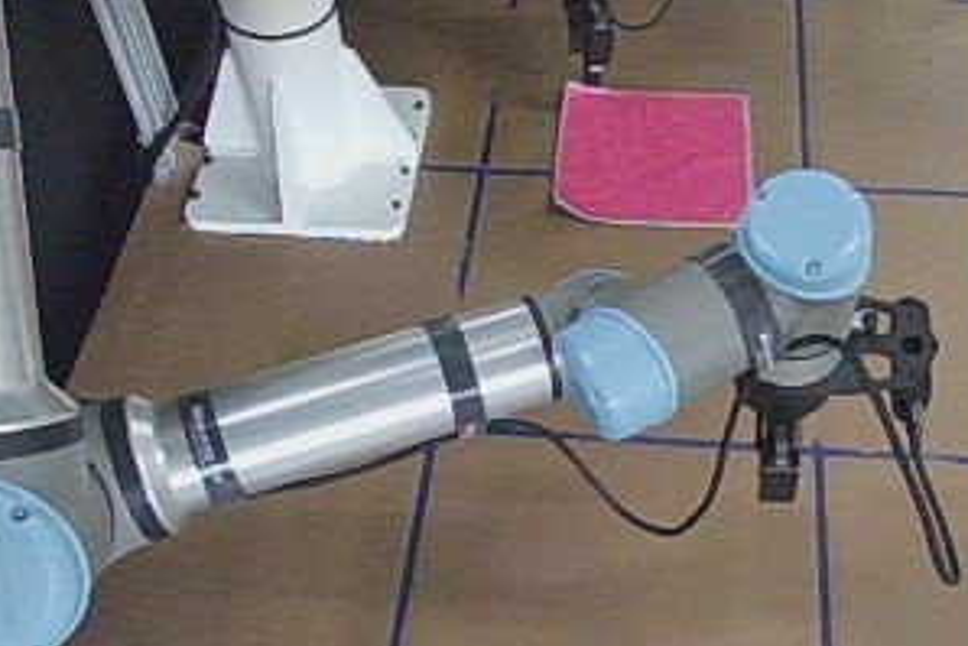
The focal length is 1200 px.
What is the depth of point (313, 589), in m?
1.141
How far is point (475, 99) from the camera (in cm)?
156.2
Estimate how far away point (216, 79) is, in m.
1.396
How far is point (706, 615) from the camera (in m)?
1.125
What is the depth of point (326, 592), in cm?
113.6
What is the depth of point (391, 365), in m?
0.773
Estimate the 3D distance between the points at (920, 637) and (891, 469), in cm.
18.8
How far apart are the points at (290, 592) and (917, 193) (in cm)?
87.8
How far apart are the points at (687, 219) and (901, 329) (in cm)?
65.0
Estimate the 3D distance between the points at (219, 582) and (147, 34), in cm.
64.0
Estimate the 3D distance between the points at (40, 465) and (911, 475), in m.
0.862
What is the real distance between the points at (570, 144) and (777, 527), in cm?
59.9
